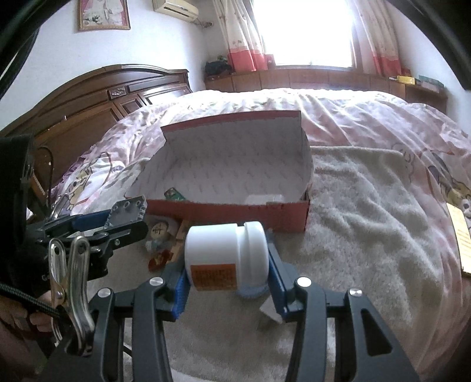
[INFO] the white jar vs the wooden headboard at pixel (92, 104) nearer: white jar
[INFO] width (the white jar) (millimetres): 42
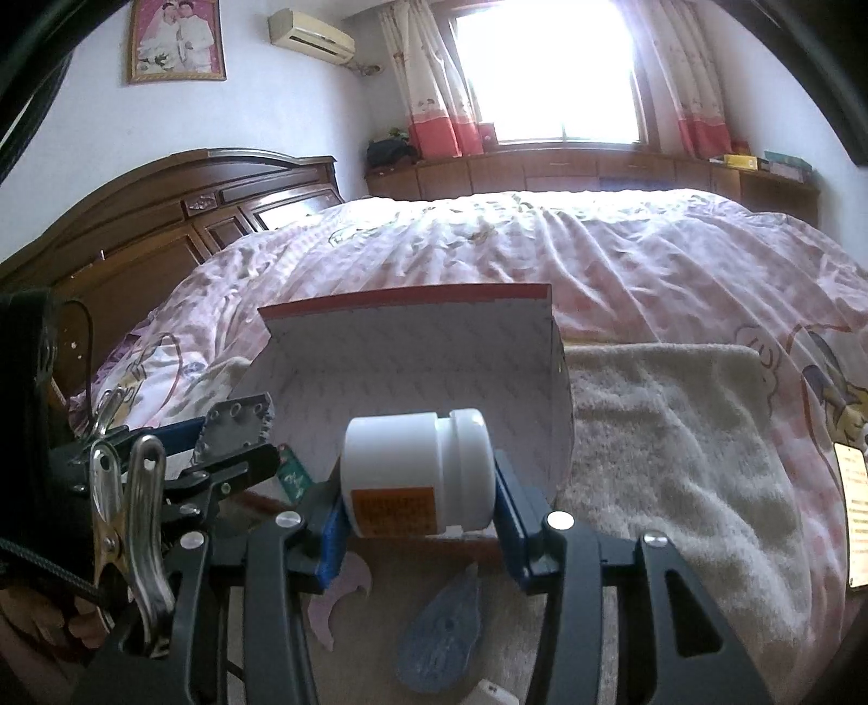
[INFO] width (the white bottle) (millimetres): 43
